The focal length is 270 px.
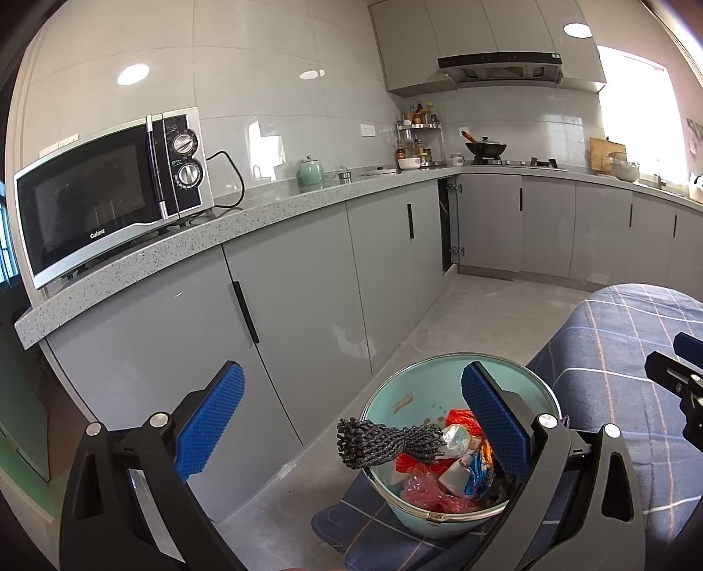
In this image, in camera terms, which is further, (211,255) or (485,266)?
(485,266)

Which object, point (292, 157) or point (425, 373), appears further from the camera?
point (292, 157)

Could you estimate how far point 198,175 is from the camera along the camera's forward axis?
0.496 m

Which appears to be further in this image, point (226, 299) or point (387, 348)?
point (387, 348)

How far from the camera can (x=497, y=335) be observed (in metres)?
1.219

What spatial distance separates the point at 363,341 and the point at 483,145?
1566 millimetres

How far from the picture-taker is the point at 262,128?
1065 mm

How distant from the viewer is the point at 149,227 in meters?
0.433

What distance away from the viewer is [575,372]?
224 millimetres

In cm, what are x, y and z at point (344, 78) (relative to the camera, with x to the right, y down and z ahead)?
(-4.6, -139.0, 139.3)

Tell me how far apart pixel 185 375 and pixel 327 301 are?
1.395 feet

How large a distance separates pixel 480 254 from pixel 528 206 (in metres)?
0.496

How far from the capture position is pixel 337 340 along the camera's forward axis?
31.92 inches

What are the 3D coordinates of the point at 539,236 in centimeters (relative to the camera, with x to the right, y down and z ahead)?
(122.0, -33.9, 143.5)

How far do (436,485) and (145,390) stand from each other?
49.7cm

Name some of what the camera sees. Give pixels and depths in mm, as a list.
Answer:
- round mint-green bucket [395,403]: 323 mm

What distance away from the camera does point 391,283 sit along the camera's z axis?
3.385 ft

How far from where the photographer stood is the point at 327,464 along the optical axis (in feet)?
2.394
